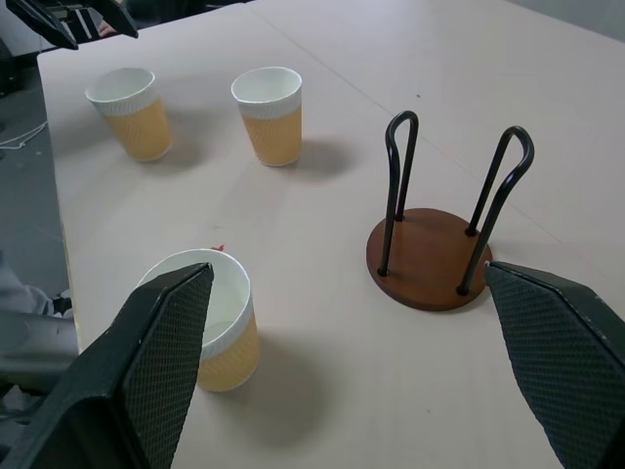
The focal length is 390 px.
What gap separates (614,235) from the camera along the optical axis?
0.333 m

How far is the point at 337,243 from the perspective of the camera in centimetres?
34.9

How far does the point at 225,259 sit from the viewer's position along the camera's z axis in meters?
0.240

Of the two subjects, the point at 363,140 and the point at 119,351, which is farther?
the point at 363,140

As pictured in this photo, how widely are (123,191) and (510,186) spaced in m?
0.373

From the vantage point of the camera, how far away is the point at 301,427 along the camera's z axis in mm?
252

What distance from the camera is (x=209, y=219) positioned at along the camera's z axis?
377 millimetres

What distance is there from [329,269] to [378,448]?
0.141 m

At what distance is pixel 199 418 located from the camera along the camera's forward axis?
25.7 cm

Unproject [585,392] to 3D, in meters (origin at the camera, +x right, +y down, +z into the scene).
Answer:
(0.048, 0.027, 0.066)

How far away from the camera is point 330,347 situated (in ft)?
0.941

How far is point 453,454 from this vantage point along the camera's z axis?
237 millimetres

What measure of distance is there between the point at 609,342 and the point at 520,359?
26mm

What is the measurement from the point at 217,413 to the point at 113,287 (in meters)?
0.153

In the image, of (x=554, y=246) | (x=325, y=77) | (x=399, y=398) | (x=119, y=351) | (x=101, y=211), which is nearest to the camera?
(x=119, y=351)

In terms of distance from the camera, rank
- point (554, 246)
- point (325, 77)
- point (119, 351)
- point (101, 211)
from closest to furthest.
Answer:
point (119, 351) < point (554, 246) < point (101, 211) < point (325, 77)

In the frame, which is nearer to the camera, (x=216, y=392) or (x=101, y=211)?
(x=216, y=392)

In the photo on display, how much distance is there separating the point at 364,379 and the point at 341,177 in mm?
214

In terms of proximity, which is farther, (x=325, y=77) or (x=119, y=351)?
(x=325, y=77)

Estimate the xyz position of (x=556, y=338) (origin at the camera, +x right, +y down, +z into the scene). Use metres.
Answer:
(0.048, 0.020, 0.074)

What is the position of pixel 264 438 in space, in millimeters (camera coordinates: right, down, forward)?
(-28, 131, 248)

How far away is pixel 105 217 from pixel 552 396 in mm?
409

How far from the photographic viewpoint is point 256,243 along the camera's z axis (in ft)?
1.161
